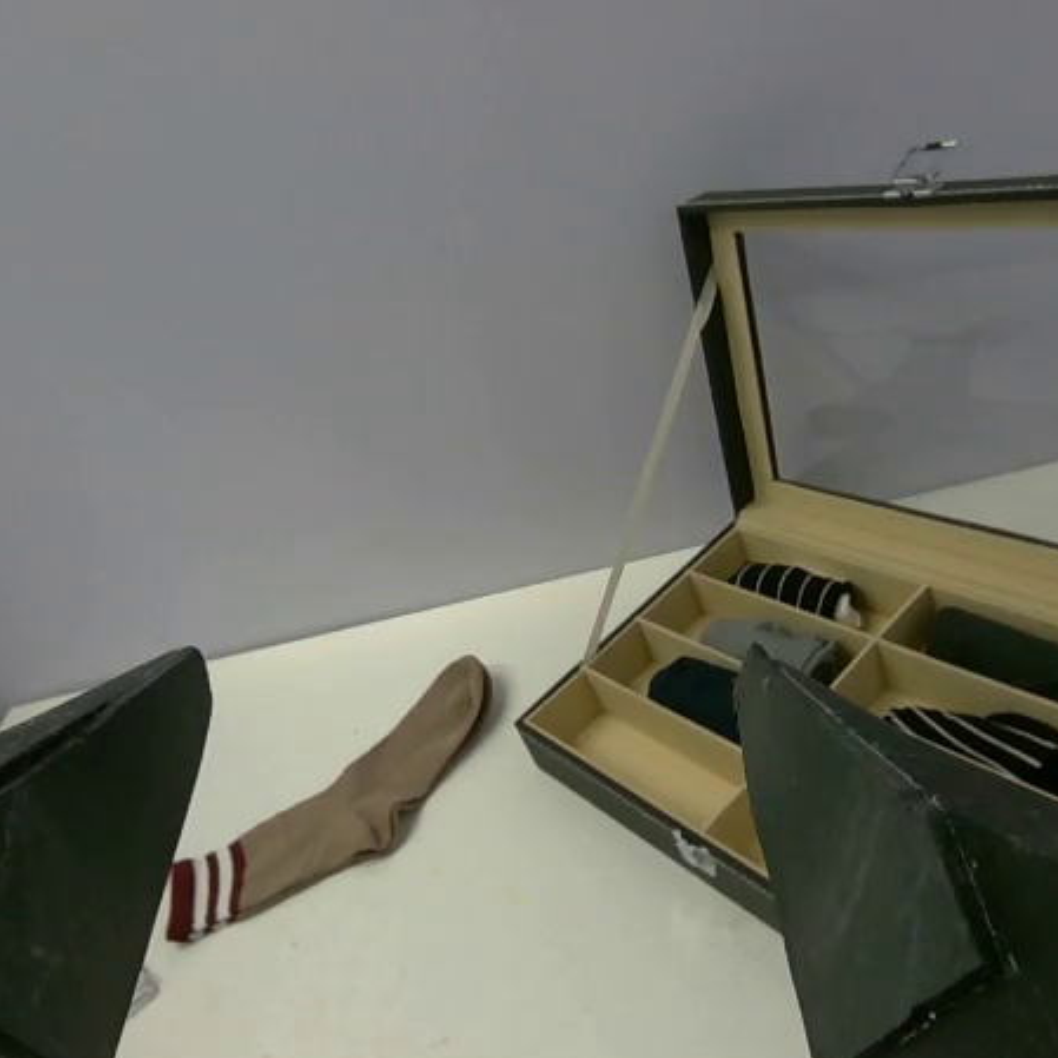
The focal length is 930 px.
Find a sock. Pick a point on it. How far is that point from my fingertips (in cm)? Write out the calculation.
Where the fingertips would meet: pixel (468, 675), depth ~ 14.9 cm
Sock: pixel (345, 825), depth ~ 68.8 cm
Forward = object depth - fingertip depth = 68.8 - 14.9 = 53.9 cm
Right of the fingertips ~ -11.1 cm
Down from the fingertips ~ 17.9 cm
Distance = sqrt(forward**2 + right**2 + down**2) = sqrt(53.9**2 + (-11.1)**2 + 17.9**2) = 57.9 cm
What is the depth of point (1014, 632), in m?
0.553
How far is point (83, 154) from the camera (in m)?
0.652
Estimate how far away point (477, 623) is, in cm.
83.7
